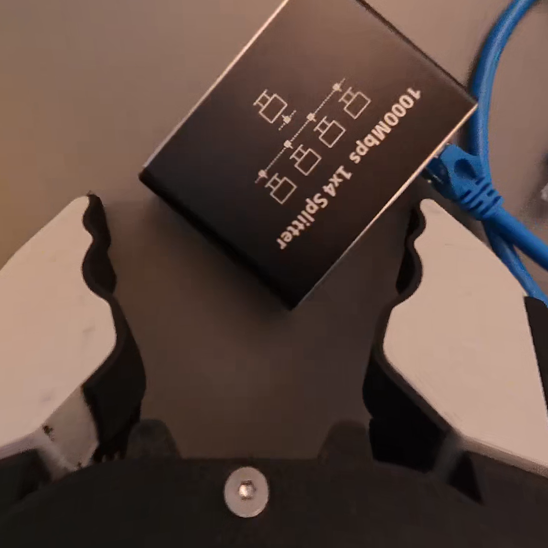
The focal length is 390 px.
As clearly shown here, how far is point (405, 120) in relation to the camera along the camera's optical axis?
10.6 centimetres

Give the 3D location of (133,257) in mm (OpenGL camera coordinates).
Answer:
(-53, 8, -143)

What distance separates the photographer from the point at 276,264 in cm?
11.2

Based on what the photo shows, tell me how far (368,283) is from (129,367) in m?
0.093

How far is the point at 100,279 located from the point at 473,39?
0.479ft

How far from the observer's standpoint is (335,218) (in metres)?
0.110

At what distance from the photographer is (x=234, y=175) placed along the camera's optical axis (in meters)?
0.108

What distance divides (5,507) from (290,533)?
0.123 feet

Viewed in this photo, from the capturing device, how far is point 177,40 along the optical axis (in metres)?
0.129

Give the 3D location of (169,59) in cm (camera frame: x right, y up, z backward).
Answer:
(-3.8, 7.9, -13.1)

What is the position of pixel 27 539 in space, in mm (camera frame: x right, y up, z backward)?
(-29, -30, -50)

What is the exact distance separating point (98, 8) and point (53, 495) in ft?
0.490

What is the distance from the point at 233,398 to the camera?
153mm

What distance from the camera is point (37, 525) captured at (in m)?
0.051

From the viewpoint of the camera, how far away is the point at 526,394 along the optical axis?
70mm

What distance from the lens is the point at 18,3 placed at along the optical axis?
0.414ft
